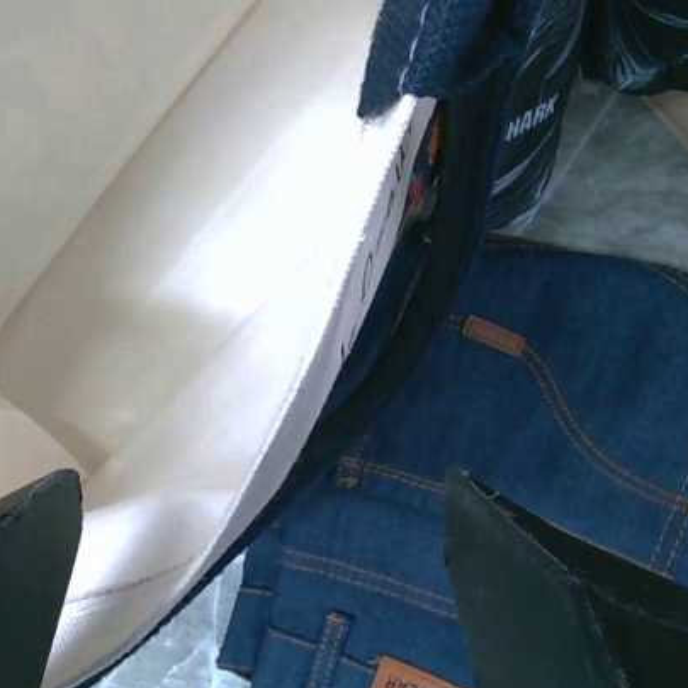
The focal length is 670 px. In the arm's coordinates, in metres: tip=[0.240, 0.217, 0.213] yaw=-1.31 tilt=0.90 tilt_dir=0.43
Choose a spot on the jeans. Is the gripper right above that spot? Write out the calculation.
Jeans: at (620, 394)
Where the gripper would land: (325, 456)
Gap right in the picture ≈ 0.121 m
Gap up in the picture ≈ 0.025 m
Picture right, in the arm's axes = (cos(yaw), sin(yaw)) = (cos(-1.31), sin(-1.31)) = (0.258, -0.966)
Picture up, in the arm's axes = (-sin(yaw), cos(yaw)) = (0.966, 0.258)
Move = gap right × picture right + gap up × picture up = 0.121 × (0.258, -0.966) + 0.025 × (0.966, 0.258) = (0.055, -0.110) m
New position = tip + move = (0.240, 0.217) + (0.055, -0.110) = (0.295, 0.107) m
Distance to move = √(0.055² + (-0.110)²) = 0.123 m
Lined up (within 0.02 m)? 0.123 ≥ 0.02, so no
